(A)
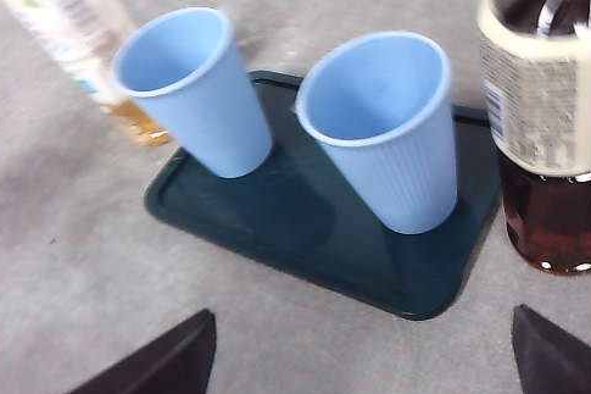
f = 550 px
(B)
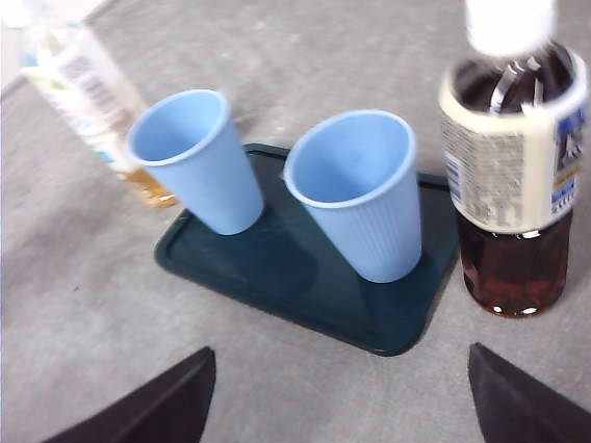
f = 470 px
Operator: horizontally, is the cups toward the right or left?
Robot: Left.
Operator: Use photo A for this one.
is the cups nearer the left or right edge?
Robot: Left.
